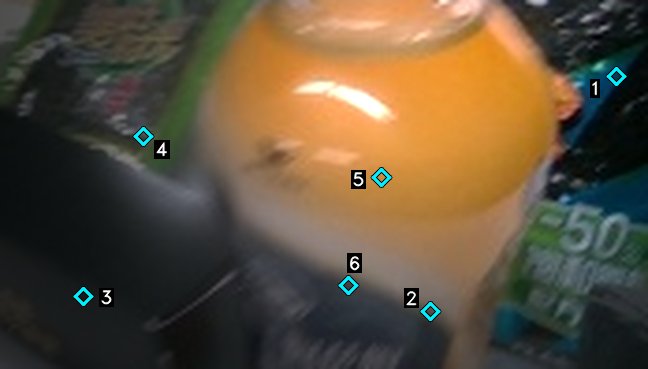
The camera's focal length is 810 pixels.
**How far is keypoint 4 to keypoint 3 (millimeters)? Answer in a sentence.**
It's about 118 mm.

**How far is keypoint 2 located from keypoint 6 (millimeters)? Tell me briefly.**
About 16 mm apart.

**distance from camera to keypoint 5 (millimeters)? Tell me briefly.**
About 134 mm from the camera.

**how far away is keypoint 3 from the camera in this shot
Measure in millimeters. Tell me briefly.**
Roughly 210 mm.

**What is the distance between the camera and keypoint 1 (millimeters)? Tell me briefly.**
Somewhere near 216 mm.

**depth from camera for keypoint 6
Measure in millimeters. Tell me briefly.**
About 144 mm from the camera.

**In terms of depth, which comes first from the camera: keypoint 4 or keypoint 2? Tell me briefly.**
Keypoint 2, by the look of it.

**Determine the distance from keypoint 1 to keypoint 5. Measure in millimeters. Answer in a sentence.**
I get 105 mm.

